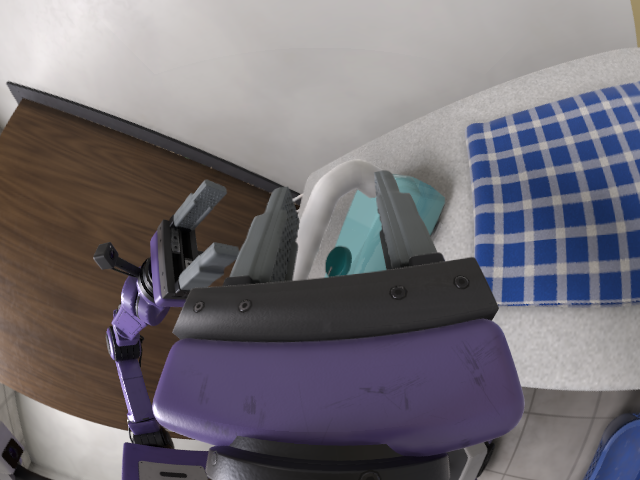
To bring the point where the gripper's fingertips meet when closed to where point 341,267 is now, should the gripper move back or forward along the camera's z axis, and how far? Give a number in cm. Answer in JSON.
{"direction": "forward", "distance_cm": 12.3}

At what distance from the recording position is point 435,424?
1.30 inches

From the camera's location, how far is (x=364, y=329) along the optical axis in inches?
2.14

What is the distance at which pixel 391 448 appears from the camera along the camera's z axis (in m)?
0.033

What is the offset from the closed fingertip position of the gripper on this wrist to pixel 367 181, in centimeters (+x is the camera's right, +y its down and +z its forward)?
(4.2, -3.7, 10.4)

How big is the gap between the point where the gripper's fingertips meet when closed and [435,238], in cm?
18.3

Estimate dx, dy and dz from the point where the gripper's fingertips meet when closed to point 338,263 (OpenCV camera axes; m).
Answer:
(0.012, 0.053, 0.129)

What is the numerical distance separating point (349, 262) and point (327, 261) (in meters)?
0.036

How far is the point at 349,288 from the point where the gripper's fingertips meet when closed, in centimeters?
9.5

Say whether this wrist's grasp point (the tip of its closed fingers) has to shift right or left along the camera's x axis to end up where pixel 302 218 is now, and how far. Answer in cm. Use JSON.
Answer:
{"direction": "left", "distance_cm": 2.7}

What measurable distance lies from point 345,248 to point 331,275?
3.5 cm

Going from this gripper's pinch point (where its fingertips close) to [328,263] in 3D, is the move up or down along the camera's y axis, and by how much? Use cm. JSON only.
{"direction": "down", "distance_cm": 5.5}

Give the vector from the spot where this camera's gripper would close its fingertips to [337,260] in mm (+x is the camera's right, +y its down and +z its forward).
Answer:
(11, 50, 132)

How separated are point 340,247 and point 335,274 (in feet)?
0.106

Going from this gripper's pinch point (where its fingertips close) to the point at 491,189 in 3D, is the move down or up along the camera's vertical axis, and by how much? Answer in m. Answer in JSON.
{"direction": "up", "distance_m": 0.029}

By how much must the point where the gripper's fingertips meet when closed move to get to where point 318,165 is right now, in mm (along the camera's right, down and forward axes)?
(-14, -196, 558)

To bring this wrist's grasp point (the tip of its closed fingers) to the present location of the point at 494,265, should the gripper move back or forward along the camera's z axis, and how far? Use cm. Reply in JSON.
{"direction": "forward", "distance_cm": 4.5}

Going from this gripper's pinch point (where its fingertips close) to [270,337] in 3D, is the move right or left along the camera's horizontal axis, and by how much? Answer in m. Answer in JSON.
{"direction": "left", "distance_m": 0.022}

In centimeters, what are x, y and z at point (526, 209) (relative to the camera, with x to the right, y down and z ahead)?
(20.8, -3.1, 18.4)

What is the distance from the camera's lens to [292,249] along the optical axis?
135 mm
